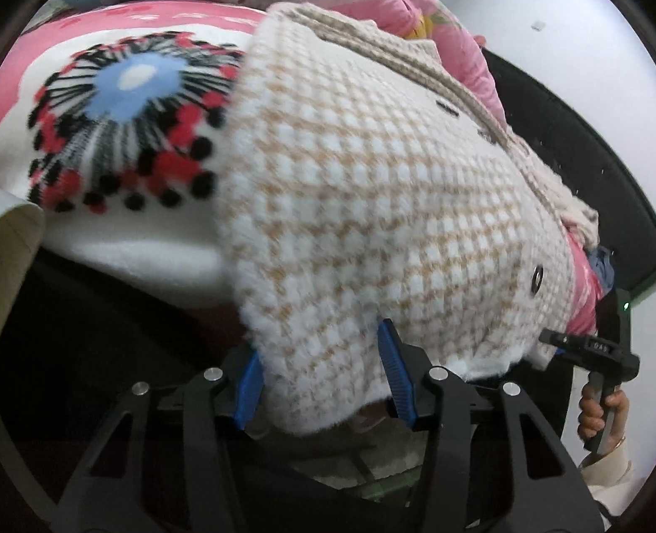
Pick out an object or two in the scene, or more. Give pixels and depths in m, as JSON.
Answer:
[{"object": "fluffy white-and-tan checked coat", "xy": [368, 185], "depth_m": 0.097}]

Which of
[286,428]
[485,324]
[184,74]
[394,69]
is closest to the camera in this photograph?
[184,74]

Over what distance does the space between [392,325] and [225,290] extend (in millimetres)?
71

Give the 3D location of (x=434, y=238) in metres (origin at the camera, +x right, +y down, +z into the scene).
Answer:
(0.053, -0.014, 0.120)

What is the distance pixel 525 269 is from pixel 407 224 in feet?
0.364

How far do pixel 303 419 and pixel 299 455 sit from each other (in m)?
0.465

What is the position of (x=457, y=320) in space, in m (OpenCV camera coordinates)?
(0.073, 0.031, 0.130)

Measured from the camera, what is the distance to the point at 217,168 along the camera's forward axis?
0.270 ft

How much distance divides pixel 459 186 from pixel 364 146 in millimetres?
64

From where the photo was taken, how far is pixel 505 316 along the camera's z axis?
0.142 meters

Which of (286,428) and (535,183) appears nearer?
(286,428)

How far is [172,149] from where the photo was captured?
0.073m

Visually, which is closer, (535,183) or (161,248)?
(161,248)

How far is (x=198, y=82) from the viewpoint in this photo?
0.073 metres

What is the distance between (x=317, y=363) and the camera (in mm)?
99

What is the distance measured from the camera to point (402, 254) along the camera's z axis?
11.4cm

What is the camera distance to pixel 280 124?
83mm

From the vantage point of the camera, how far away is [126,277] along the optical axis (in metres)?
0.075
